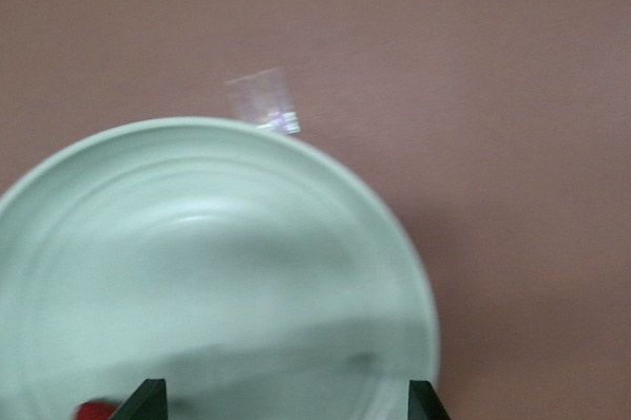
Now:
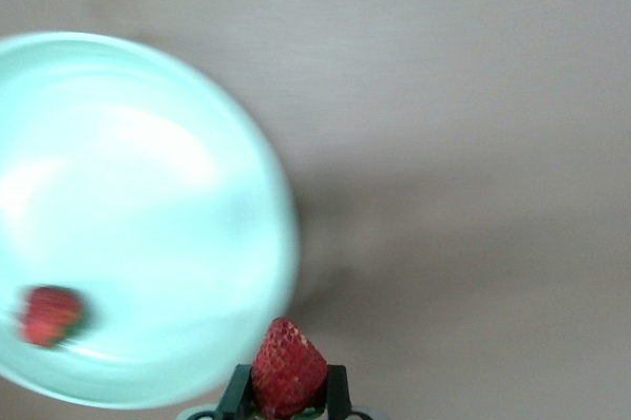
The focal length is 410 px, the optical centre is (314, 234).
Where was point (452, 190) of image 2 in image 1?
[592, 335]
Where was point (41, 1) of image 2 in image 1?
[180, 78]
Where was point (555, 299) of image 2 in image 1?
out of view
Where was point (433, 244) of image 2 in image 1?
[565, 392]
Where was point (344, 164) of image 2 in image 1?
[484, 295]
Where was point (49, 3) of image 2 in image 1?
[188, 81]
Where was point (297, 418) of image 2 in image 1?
moved
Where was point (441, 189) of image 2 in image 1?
[581, 333]
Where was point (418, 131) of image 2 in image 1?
[565, 269]
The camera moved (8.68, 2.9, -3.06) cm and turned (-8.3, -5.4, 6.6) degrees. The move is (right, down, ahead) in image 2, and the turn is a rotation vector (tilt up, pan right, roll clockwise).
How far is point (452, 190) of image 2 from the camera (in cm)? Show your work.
Same point in image 1: (592, 335)
Lens distortion: small
Without the rotation = (592, 335) rotated by (8.3, 5.4, -6.6) degrees = (653, 243)
Parallax in x = 653 - 452 = 201 px
Pixels from centre = 653 - 314 = 339 px
Depth = (focal length * move right - pixels from centre * move ahead) / parallax = (410 * 8.68 - 339 * (-3.06)) / 201 = (3558.8 - (-1037.34)) / 201 = 4596.14 / 201 = 22.9 cm
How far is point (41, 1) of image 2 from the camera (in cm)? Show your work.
Same point in image 1: (180, 78)
Lens distortion: small
Without the rotation = (180, 78) rotated by (8.3, 5.4, -6.6) degrees = (193, 27)
Parallax in x = 193 - 41 = 152 px
Pixels from centre = 193 - 314 = -121 px
Depth = (focal length * move right - pixels from centre * move ahead) / parallax = (410 * 8.68 - (-121) * (-3.06)) / 152 = (3558.8 - 370.26) / 152 = 3188.54 / 152 = 21.0 cm
